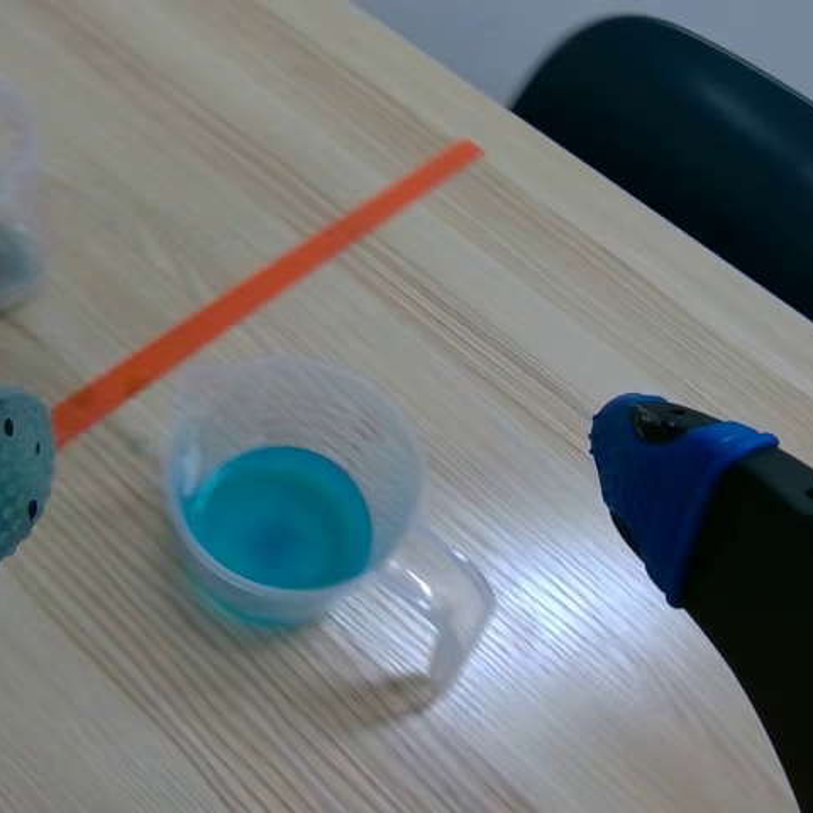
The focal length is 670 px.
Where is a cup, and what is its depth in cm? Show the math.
Location: (314, 419)
Opposite edges: (295, 624), (379, 390)
Span in pixels = √((379 − 295)² + (624 − 390)²) = 249 px
Real span ≈ 10.4 cm
Distance from the camera = focal length × real span ÷ span in pixels = 670 × 10.4 ÷ 249 = 28.0 cm
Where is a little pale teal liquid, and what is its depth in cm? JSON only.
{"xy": [280, 515], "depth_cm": 29.6}
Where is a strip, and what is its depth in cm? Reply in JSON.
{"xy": [83, 407], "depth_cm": 31.9}
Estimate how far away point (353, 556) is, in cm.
29.7
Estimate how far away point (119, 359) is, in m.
0.34
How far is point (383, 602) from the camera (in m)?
0.30
